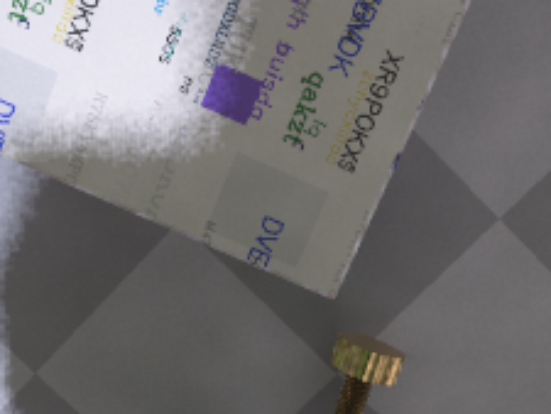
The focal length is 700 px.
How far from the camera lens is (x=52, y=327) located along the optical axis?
0.152 m

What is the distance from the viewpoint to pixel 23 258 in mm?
152

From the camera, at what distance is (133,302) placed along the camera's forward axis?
0.495ft

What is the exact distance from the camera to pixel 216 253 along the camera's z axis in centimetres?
15.0

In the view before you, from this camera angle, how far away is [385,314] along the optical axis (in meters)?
0.148

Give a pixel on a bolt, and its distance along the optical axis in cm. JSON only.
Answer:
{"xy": [363, 371], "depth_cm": 13.5}
